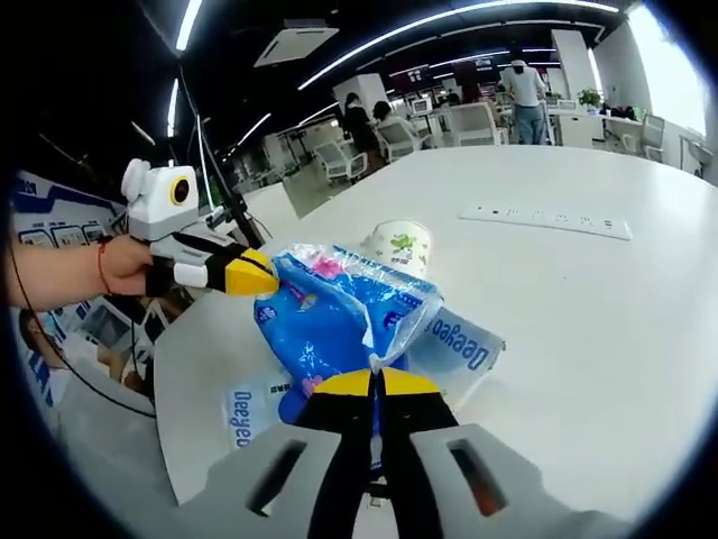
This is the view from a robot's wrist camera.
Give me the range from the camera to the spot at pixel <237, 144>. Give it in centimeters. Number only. 421.4
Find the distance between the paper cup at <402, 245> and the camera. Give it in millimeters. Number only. 240
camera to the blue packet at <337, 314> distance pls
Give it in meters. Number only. 0.150
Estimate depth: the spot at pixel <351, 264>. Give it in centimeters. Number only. 18.2
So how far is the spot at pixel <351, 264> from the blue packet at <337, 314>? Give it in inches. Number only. 1.8
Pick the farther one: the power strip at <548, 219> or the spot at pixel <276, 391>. power strip at <548, 219>
